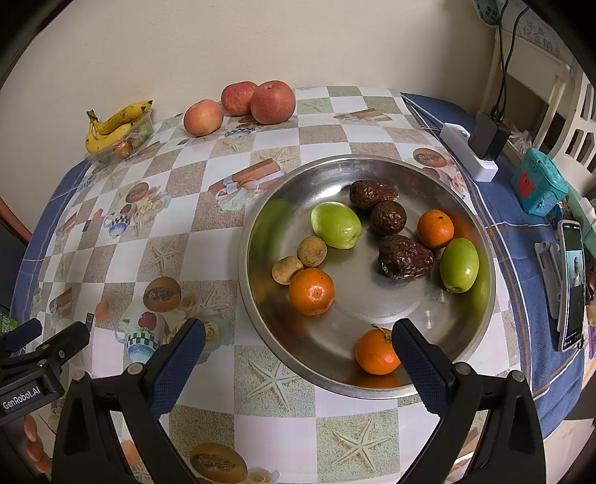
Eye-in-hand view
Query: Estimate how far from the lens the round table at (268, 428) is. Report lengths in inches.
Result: 5.6
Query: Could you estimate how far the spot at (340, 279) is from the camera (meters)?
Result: 0.201
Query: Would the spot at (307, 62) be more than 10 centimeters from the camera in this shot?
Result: Yes.
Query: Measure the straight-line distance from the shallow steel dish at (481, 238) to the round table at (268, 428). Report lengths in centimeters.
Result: 25.5
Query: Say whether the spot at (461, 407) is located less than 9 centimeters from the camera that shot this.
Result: Yes.
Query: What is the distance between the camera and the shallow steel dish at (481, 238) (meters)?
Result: 0.169
